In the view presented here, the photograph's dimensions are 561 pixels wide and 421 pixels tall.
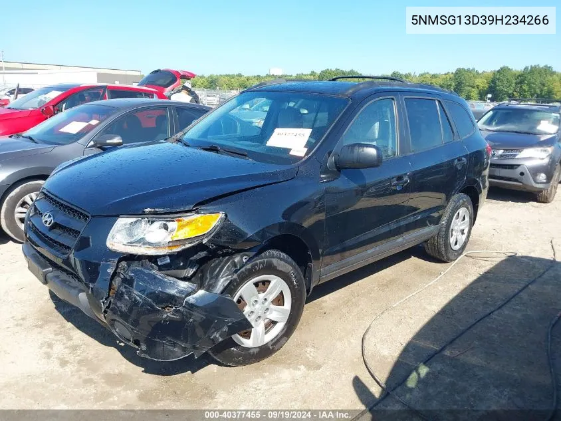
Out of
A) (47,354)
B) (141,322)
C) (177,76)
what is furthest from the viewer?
(177,76)

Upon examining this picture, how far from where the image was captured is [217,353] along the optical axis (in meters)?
2.98

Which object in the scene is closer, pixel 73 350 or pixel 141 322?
pixel 141 322

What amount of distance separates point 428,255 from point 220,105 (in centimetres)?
289

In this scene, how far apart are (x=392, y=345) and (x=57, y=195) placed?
2.63 metres

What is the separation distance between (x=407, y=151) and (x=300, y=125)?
1.09 metres

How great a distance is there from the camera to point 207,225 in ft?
8.96

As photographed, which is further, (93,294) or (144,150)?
(144,150)

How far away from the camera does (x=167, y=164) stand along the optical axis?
3.27 meters

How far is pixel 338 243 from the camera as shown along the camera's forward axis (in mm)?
3603

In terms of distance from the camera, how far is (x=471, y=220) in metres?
5.43

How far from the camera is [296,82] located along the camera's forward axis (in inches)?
176

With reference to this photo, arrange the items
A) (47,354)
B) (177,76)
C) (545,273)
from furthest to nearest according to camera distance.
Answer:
(177,76), (545,273), (47,354)

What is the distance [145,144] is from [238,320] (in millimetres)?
2002

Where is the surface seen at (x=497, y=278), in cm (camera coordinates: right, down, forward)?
(231, 72, 494)

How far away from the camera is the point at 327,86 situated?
4125 millimetres

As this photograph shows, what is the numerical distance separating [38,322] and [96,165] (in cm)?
133

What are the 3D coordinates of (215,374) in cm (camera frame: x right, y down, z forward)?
(-43, 109, 310)

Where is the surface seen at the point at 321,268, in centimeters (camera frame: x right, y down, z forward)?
(31, 44, 354)

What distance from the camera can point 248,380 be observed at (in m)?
3.05

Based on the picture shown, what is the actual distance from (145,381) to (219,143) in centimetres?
191

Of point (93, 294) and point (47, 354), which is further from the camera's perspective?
point (47, 354)

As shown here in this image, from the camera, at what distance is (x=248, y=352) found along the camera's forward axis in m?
3.10
